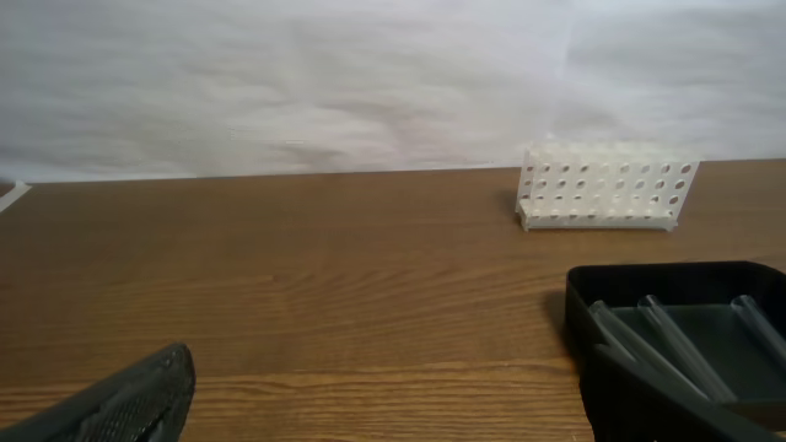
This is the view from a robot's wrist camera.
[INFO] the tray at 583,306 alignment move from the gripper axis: 14.5 centimetres to the right, 12.5 centimetres down
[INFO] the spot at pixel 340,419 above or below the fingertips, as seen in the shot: below
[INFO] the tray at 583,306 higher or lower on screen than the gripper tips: higher
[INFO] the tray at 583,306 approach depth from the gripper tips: 18.9 centimetres
